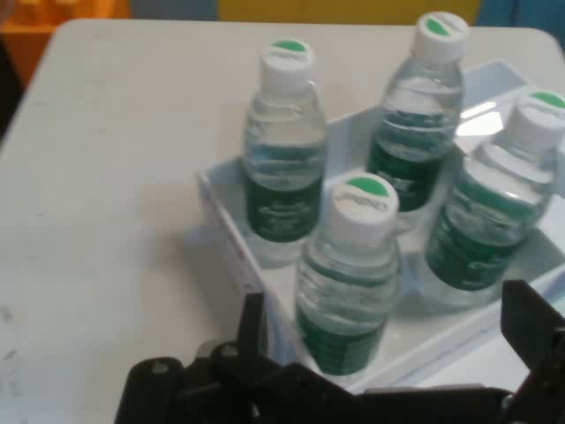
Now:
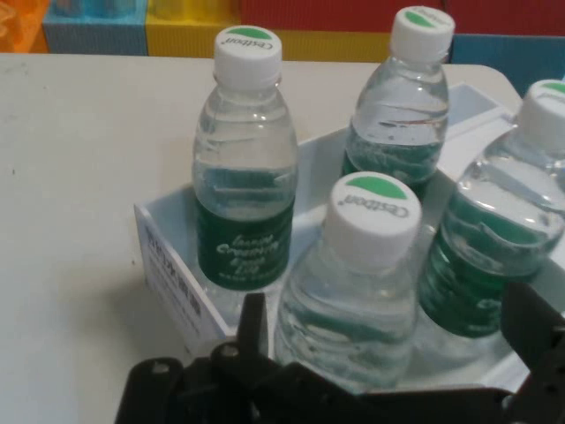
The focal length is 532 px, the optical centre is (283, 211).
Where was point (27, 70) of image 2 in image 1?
[108, 32]
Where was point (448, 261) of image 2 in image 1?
[447, 229]
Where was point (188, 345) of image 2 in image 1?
[236, 281]
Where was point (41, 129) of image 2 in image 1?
[121, 90]
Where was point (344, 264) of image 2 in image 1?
[341, 240]
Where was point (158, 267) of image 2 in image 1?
[213, 220]
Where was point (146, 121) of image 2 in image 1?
[208, 84]
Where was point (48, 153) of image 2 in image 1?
[128, 112]
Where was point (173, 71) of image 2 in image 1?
[234, 35]
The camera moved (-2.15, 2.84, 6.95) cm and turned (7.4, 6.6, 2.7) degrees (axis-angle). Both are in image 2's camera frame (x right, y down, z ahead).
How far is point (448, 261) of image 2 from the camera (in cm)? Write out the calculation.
In image 1: (447, 229)
Lens distortion: small
With the camera's turn undone = (447, 229) rotated by (-7.4, -6.6, -2.7) degrees = (386, 291)
Shift in x = 386 − 448 = -62 px
Pixels from centre = 386 − 283 = 103 px
Depth = (focal length × move right − pixels from centre × move ahead) / shift = (532 × (-2.15) − 103 × 6.95) / (-62) = (-1143.8 − 715.85) / (-62) = -1859.65 / (-62) = 30.0 cm
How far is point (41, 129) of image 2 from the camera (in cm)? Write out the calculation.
In image 1: (121, 90)
Lens distortion: small
With the camera's turn undone = (121, 90) rotated by (-7.4, -6.6, -2.7) degrees = (51, 166)
Shift in y = 166 − 129 = 37 px
Pixels from centre = 166 − 211 = -45 px
Depth = (focal length × move down − pixels from centre × move ahead) / shift = (532 × 2.84 − (-45) × 6.95) / 37 = (1510.88 − (-312.75)) / 37 = 1823.63 / 37 = 49.3 cm
